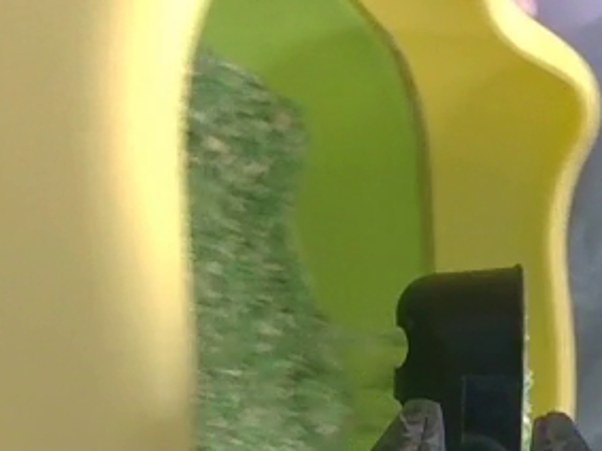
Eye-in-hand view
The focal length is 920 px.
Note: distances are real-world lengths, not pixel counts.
The segment joining the point at (379, 301) and the point at (422, 1) has a length of 13.9 cm.
The actual distance between the point at (252, 354) and the point at (92, 424) is close to 23.0 cm.
From the point at (245, 441) to the point at (169, 284) it is 22.0 cm.
